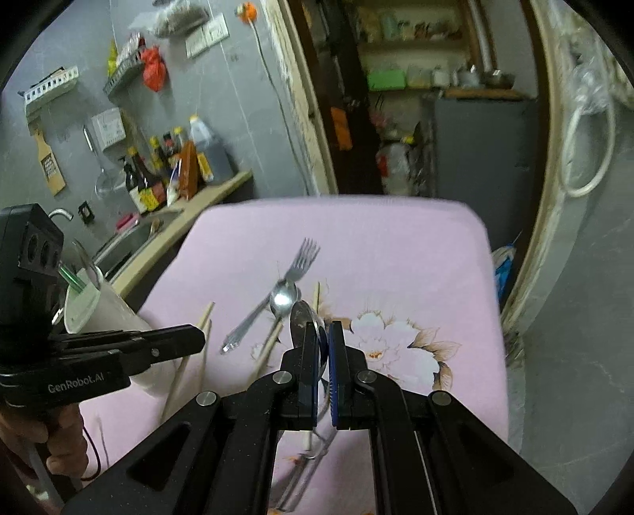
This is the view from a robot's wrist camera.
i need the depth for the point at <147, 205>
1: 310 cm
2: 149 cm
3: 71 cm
3
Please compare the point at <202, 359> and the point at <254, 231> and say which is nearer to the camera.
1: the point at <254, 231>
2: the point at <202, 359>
2
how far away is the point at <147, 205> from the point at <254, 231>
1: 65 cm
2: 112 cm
1
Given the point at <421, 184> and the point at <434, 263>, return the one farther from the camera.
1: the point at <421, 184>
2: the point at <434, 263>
1
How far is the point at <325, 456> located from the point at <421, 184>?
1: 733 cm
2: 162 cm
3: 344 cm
2
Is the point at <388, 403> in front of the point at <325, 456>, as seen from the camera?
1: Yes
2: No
1
